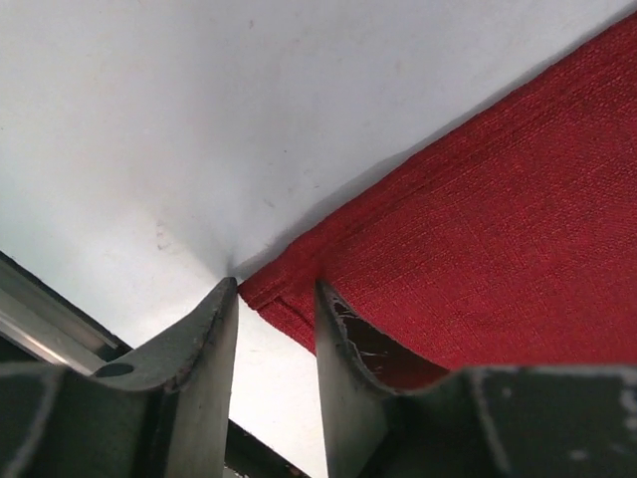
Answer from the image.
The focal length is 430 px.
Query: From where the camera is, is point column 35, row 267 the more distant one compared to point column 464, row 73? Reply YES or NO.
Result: YES
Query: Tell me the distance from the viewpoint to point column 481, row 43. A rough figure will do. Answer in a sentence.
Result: Point column 481, row 43 lies at roughly 11 centimetres from the camera.
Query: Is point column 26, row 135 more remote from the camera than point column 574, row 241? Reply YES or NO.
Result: NO
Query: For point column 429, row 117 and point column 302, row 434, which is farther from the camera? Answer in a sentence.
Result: From the camera's viewpoint, the farther of point column 429, row 117 and point column 302, row 434 is point column 302, row 434.
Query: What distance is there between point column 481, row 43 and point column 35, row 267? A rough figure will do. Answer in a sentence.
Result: The Euclidean distance from point column 481, row 43 to point column 35, row 267 measures 15 centimetres.
